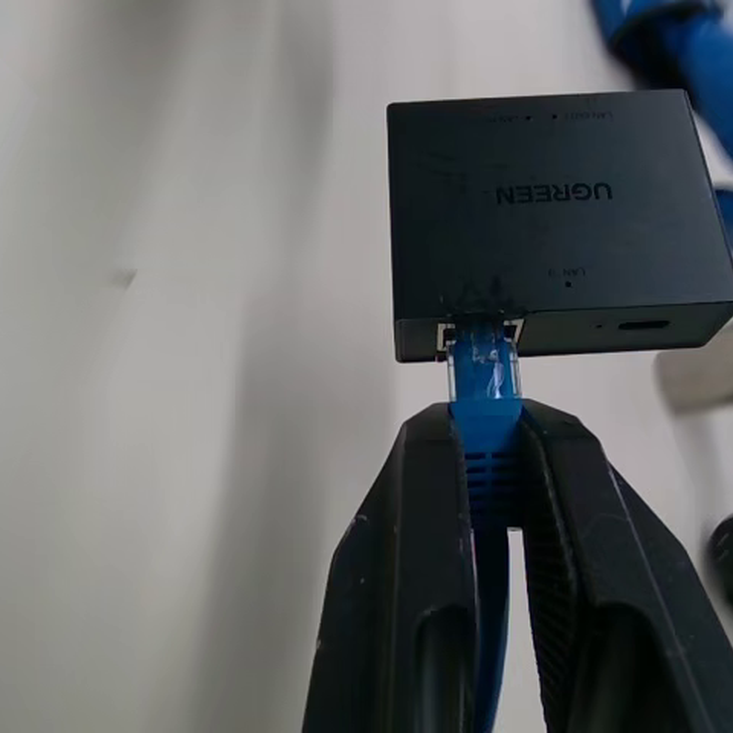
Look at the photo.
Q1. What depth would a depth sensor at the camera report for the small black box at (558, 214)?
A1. The depth is 0.102m.

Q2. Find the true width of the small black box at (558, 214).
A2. Around 0.056m, I'd say.

